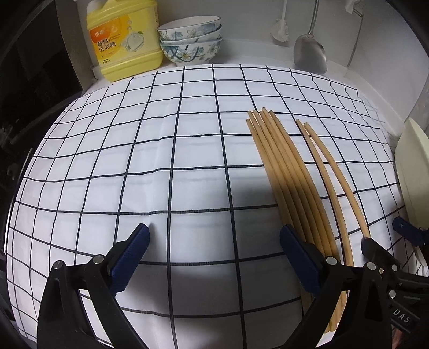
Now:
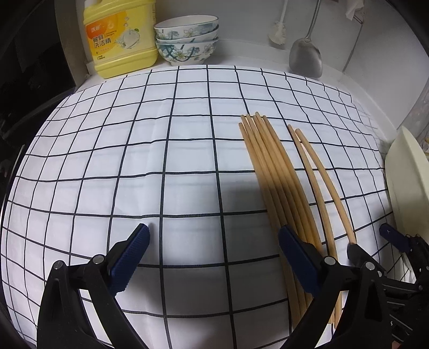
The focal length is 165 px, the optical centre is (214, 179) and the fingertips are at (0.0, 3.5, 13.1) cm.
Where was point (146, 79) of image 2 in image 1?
[152, 80]
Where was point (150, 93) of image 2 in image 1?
[157, 93]
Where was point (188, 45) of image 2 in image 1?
[192, 45]
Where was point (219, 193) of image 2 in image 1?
[228, 188]
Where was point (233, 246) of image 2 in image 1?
[244, 241]
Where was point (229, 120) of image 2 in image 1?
[237, 116]
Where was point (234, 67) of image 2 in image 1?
[239, 65]
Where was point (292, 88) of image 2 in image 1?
[298, 84]
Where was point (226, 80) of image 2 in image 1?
[232, 78]
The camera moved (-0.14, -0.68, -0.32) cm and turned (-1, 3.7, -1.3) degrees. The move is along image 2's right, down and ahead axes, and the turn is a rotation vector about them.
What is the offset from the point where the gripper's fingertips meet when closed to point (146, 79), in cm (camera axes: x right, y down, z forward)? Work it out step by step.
In image 1: (152, 80)
Lens distortion: too large to triangulate
Depth by eye ≈ 20.7 cm
Right of the camera ≈ -10.7 cm
Down from the camera ≈ -15.6 cm
From the fingertips = (right, down, depth) - fingertips = (-10.7, -15.6, 20.7) - (0.0, 3.5, 13.1) = (-10.7, -19.1, 7.6) cm
Is that point where the fingertips would close? no
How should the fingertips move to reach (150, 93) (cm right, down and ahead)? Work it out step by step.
In image 1: (157, 93)
Lens distortion: too large to triangulate
Depth by eye ≈ 19.8 cm
Right of the camera ≈ -9.1 cm
Down from the camera ≈ -12.3 cm
From the fingertips = (right, down, depth) - fingertips = (-9.1, -12.3, 19.8) - (0.0, 3.5, 13.1) = (-9.1, -15.8, 6.7) cm
Is that point where the fingertips would close? no
